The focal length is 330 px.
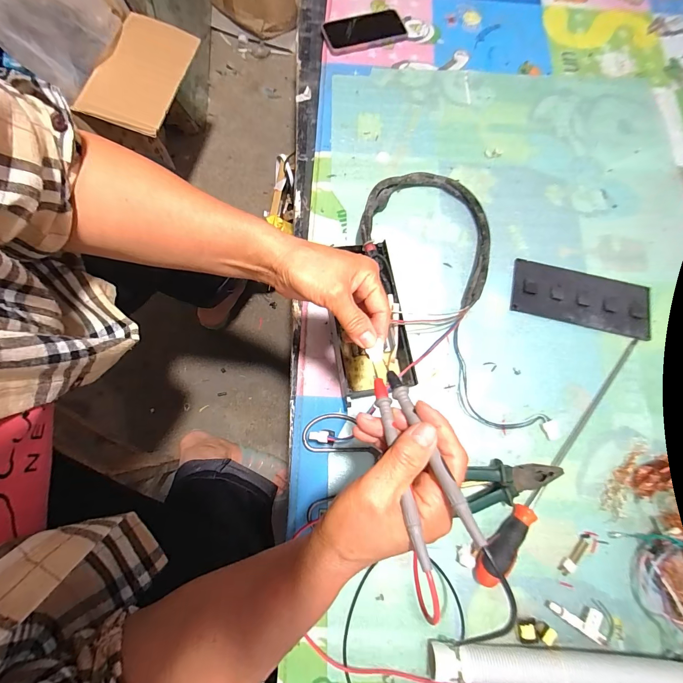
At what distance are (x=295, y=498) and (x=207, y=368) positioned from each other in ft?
1.422

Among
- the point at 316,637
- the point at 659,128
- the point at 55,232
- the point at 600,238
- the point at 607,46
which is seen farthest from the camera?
the point at 607,46

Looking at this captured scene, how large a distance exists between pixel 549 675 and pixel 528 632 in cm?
3.6

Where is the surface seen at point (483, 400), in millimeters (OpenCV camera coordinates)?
(192, 80, 450)

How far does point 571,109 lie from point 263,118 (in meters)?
0.762

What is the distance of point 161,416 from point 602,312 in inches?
32.31

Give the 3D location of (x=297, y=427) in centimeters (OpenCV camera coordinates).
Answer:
(-5.8, 11.5, 44.1)

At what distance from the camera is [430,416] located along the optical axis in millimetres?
231

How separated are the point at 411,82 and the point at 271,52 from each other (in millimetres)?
664

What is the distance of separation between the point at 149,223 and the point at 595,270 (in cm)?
59.6

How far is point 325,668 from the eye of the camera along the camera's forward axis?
14.87 inches

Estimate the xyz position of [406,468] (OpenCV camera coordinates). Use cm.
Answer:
(4.1, 7.9, 20.8)

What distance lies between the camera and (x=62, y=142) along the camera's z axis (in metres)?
0.249

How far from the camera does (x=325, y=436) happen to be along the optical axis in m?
0.398

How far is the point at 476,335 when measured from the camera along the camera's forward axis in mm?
478

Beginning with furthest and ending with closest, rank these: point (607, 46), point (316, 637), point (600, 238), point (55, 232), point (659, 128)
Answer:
point (607, 46) > point (659, 128) > point (600, 238) > point (316, 637) > point (55, 232)

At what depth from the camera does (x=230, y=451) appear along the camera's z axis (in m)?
0.624

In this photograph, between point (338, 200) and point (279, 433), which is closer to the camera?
point (338, 200)

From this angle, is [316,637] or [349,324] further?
[316,637]

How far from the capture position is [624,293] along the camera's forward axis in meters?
0.491

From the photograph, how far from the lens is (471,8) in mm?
670

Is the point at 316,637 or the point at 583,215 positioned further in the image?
the point at 583,215

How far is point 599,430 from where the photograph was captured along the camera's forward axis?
447mm
